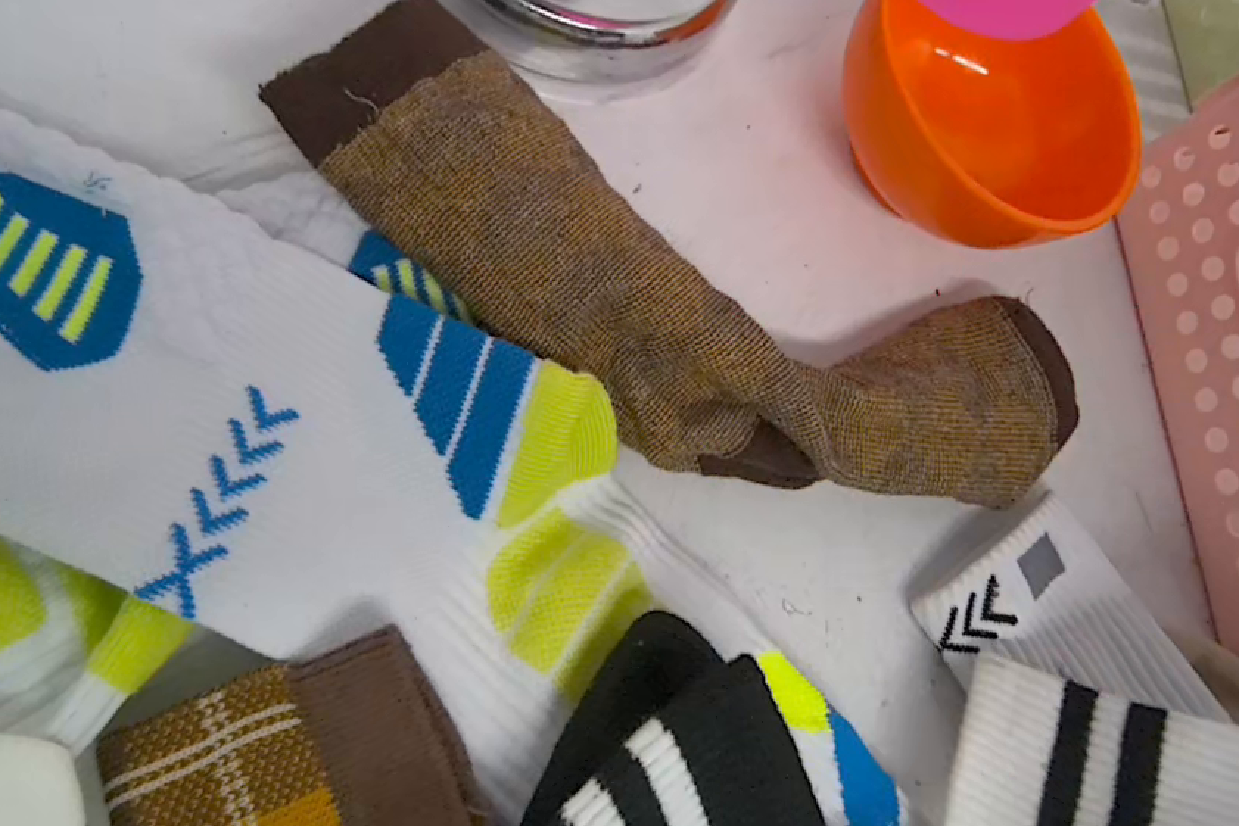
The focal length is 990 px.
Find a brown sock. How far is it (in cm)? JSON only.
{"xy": [411, 114], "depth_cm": 25.2}
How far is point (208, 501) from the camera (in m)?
0.216
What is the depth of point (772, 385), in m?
0.278
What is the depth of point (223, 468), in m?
0.220
